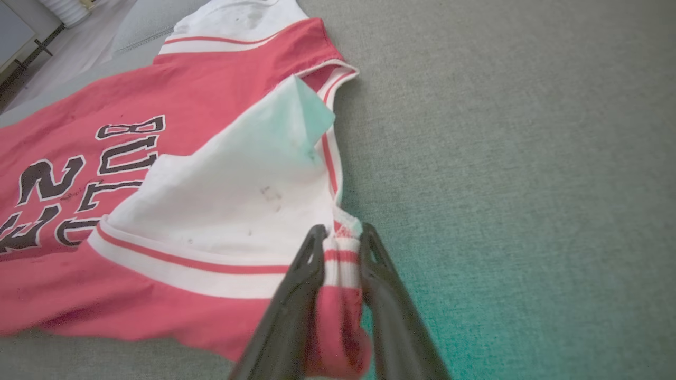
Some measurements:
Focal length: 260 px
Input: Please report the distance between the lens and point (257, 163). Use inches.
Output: Estimated at 5.1in.
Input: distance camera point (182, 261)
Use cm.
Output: 12.8cm.
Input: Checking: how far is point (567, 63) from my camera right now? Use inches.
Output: Maybe 5.9in.
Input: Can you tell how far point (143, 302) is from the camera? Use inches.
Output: Approximately 5.0in.
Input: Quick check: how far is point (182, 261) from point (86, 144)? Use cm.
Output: Roughly 16.9cm.
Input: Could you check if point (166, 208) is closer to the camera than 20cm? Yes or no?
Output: Yes
